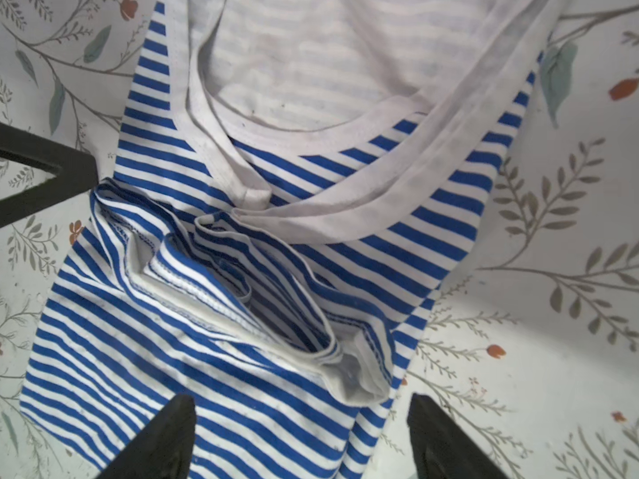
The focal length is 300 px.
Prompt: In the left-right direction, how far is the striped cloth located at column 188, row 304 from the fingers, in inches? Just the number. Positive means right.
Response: -2.1

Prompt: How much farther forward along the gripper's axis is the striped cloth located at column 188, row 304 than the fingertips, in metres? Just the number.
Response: 0.051

